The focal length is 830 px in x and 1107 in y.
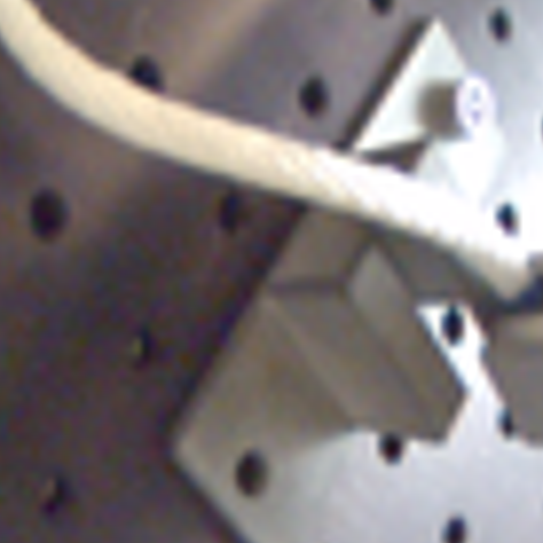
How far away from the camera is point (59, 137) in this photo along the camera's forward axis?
0.435 ft

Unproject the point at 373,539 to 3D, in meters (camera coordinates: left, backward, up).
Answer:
(-0.020, -0.162, -0.040)

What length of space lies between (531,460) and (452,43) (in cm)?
7.5

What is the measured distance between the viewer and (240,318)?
14.8 centimetres

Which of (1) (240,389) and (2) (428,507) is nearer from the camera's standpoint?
(1) (240,389)

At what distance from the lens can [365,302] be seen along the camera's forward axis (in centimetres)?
12.7

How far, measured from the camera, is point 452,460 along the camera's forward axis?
173 millimetres

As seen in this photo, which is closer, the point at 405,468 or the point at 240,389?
the point at 240,389

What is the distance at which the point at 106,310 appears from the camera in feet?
0.446

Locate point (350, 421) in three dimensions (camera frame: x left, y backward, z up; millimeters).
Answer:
(-15, -155, -21)

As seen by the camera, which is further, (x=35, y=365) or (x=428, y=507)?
(x=428, y=507)

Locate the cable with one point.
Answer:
[74,82]

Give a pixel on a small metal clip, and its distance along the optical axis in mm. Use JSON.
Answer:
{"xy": [326, 365], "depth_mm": 148}

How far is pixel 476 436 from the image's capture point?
177mm

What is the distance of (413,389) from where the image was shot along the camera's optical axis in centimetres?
13.3

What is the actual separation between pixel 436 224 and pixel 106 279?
0.178 feet

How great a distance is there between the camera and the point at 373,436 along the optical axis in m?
0.163

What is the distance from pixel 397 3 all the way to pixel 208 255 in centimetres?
5.9

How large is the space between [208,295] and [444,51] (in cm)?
6.5
